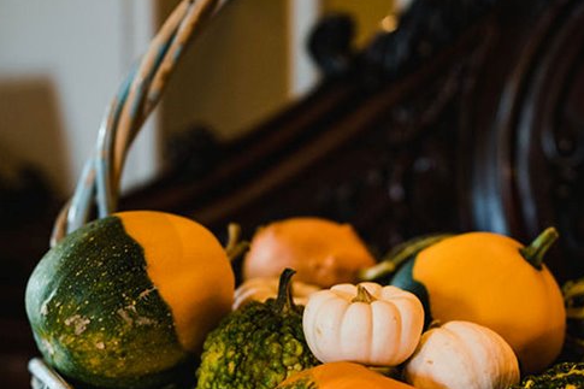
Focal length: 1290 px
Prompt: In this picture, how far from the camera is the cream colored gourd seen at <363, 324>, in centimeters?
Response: The camera is 66.5 centimeters from the cream colored gourd seen at <363, 324>.

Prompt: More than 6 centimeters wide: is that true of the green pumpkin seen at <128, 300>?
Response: Yes

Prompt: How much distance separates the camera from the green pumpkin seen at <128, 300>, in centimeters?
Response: It's about 70.4 centimeters away.

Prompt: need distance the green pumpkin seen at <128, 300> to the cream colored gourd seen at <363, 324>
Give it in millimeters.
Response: Around 135 millimeters, point to point.

